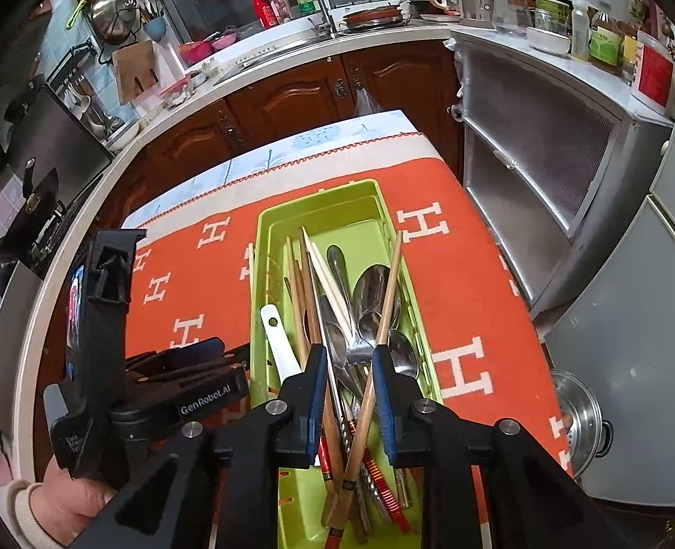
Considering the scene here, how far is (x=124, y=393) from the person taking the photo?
9.7 centimetres

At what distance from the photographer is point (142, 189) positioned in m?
0.735

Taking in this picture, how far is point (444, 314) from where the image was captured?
0.209 metres

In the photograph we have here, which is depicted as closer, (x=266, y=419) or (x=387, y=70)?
(x=266, y=419)

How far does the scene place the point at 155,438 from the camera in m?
0.094

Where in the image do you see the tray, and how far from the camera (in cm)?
(263, 256), 24.5 cm

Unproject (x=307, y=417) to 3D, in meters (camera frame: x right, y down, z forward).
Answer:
(-0.009, 0.044, 0.076)

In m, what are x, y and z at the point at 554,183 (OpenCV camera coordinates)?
(0.480, -0.211, 0.455)

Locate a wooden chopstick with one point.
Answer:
[383, 319]

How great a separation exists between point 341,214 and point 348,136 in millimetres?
214

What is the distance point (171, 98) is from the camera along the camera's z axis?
0.846 meters

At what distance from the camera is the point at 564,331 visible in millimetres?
546

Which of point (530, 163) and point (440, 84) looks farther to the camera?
point (440, 84)

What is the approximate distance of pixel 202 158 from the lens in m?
0.823

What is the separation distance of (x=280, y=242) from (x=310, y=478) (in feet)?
0.735

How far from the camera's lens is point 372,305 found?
203 mm

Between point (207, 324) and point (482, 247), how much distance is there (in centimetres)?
28.7

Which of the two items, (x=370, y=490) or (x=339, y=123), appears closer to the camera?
(x=370, y=490)

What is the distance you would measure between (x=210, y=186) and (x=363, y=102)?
1.874 feet

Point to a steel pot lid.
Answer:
[575,410]
